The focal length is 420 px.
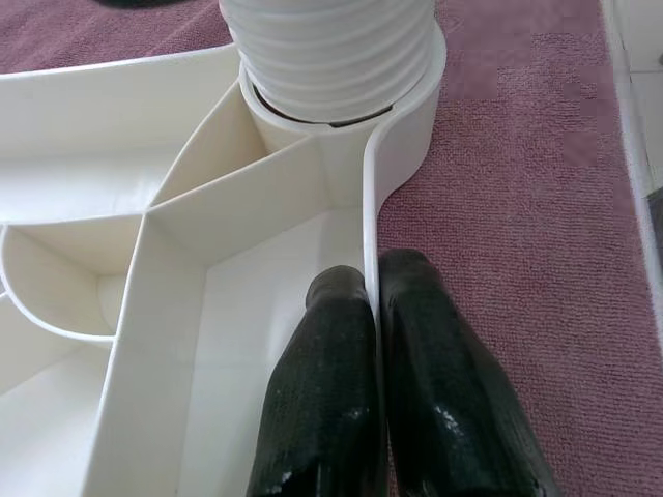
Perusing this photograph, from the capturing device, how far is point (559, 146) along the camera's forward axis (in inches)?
4.99

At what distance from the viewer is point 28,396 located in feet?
0.46

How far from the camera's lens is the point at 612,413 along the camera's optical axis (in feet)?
0.31

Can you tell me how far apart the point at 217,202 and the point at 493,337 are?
3.29 inches

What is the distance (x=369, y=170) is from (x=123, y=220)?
7.2cm

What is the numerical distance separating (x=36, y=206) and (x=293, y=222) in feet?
0.40

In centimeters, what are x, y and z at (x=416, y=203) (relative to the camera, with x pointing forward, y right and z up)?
(12.7, 2.4, 1.3)

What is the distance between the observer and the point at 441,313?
6.5cm

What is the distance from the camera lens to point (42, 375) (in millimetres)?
143

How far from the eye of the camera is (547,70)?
0.459 feet

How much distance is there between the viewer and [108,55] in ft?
0.64

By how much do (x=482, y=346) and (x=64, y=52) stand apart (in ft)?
0.79

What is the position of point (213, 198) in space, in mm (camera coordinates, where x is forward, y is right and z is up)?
(120, -35, 14)

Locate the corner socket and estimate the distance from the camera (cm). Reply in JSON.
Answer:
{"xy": [406, 116], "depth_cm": 11.5}

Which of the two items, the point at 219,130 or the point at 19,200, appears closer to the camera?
the point at 219,130

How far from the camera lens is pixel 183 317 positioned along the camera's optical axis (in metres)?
0.13

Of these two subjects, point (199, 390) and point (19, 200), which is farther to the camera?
point (19, 200)

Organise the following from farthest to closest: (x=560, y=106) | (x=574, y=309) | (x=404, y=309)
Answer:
(x=560, y=106) > (x=574, y=309) > (x=404, y=309)
